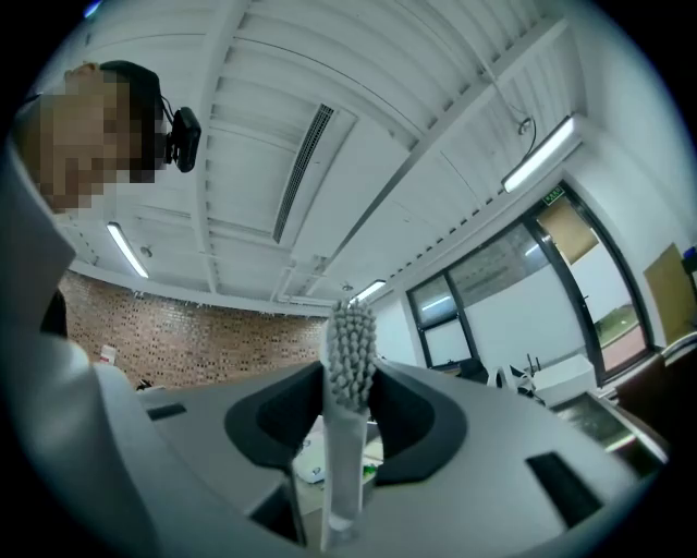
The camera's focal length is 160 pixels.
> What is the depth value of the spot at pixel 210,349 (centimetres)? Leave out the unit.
242.8
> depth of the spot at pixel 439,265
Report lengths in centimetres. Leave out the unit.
295.2
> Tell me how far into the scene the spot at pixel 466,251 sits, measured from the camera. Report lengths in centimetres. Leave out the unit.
256.0
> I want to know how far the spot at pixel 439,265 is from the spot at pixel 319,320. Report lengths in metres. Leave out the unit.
2.927
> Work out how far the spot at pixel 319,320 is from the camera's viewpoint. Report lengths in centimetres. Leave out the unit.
390.4
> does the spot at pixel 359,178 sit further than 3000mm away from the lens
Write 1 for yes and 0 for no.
0
